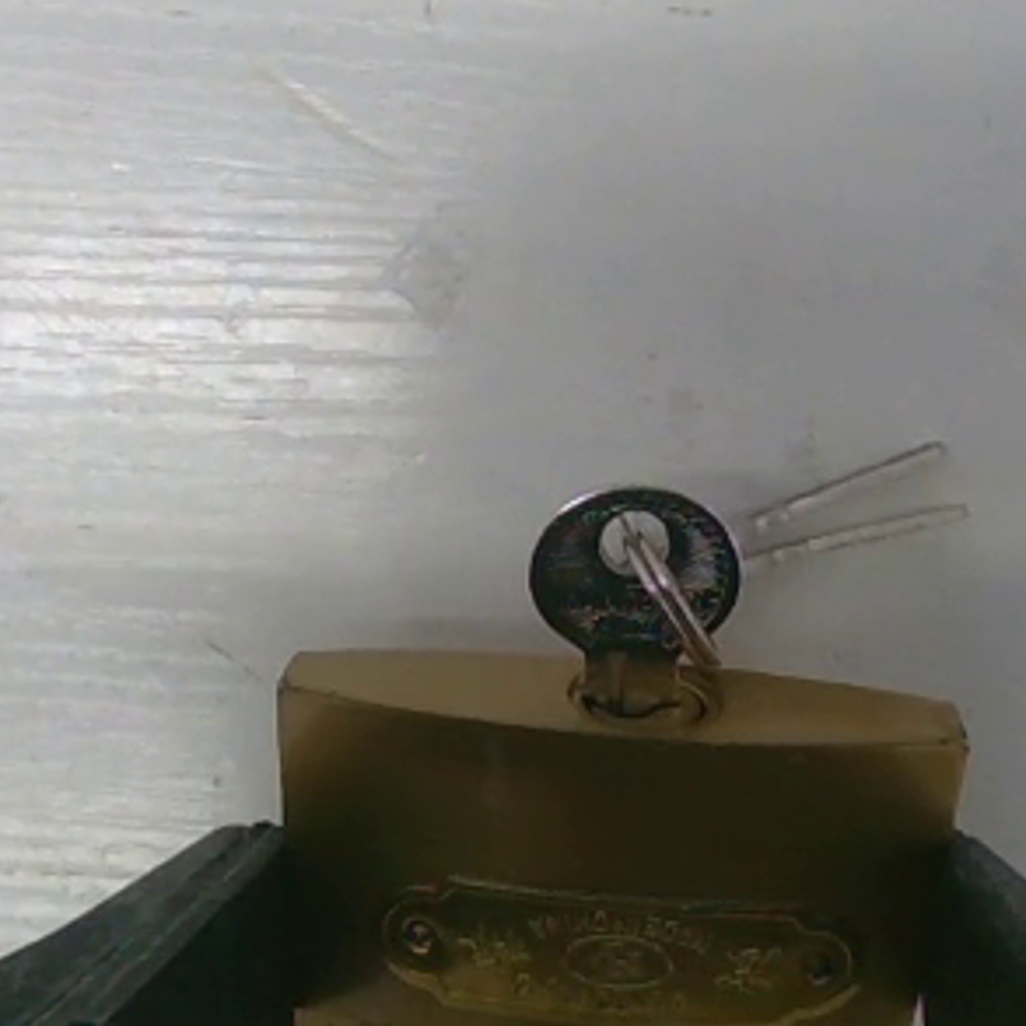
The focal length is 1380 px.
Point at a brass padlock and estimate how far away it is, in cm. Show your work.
Location: (621, 880)
Endpoints: (285, 815), (950, 815)
Span in pixels = 950 - 285 = 665 px
True span ≈ 6.6 cm
Distance = focal length × true span / span in pixels = 1380 × 6.6 / 665 = 13.7 cm
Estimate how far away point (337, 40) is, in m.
0.144
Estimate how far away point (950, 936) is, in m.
0.128
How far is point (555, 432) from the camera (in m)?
0.156
